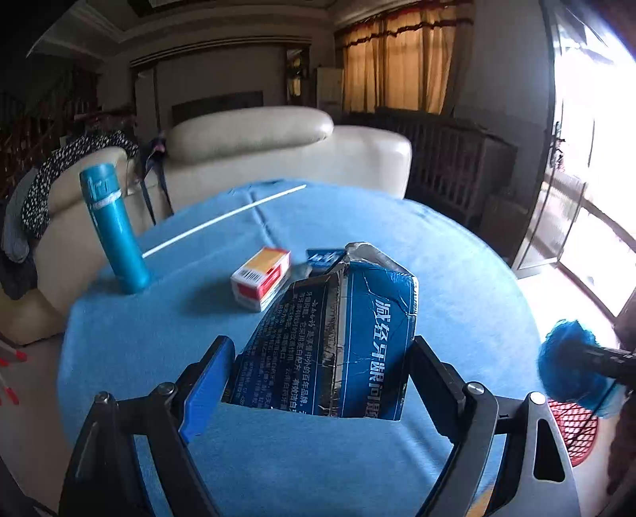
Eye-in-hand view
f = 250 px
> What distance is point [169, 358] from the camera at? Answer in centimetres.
About 25.1 cm
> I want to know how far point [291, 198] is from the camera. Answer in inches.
About 25.6 in
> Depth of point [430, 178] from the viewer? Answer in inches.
About 77.6 in
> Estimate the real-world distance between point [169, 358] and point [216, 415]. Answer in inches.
About 4.0 in
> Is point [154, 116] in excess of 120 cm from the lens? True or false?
True
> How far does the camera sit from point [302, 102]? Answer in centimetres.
About 390.7 cm
